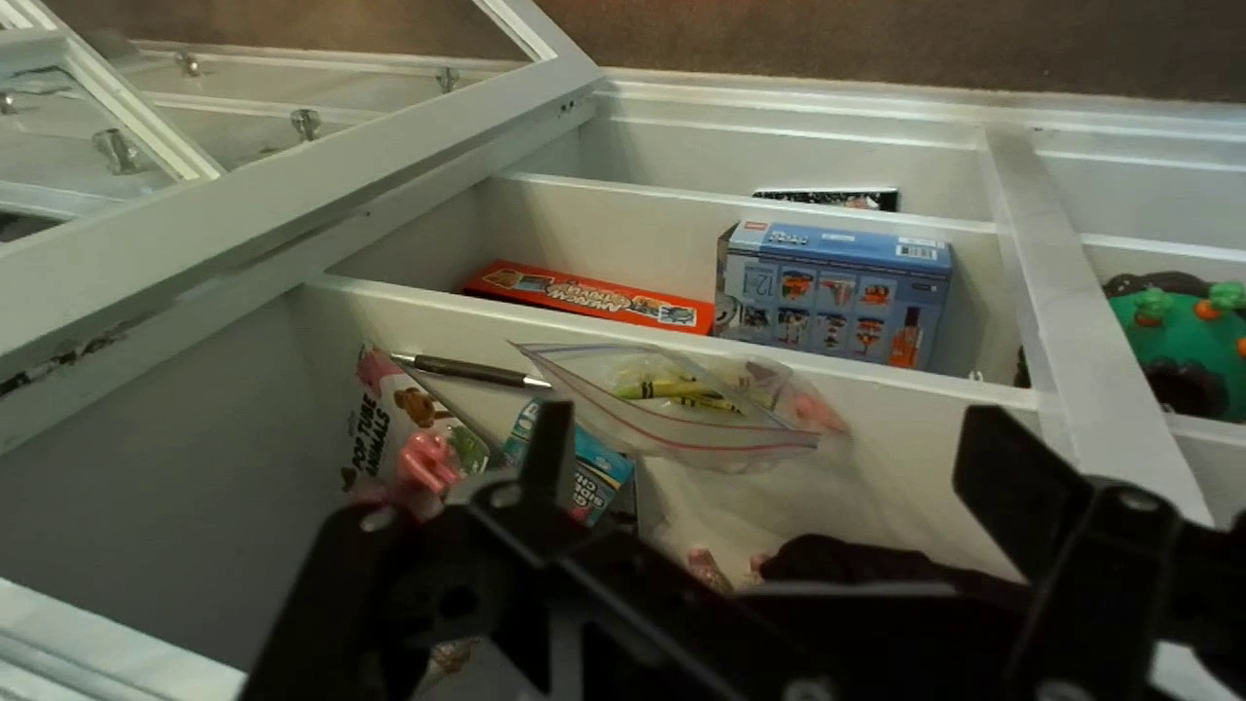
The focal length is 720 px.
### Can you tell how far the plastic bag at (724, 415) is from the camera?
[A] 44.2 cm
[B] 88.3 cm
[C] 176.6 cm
A

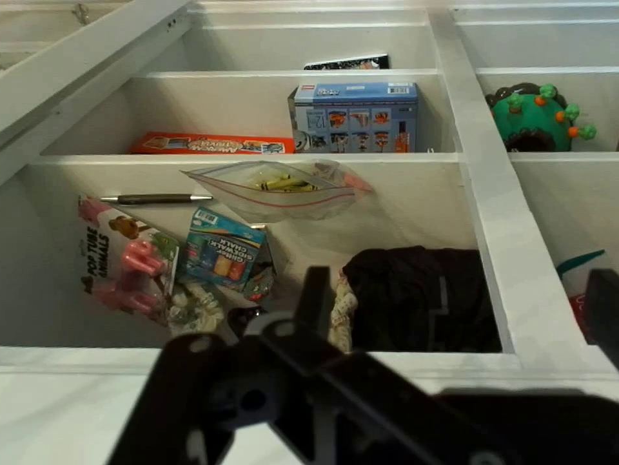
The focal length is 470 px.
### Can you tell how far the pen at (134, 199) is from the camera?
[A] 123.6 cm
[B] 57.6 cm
B

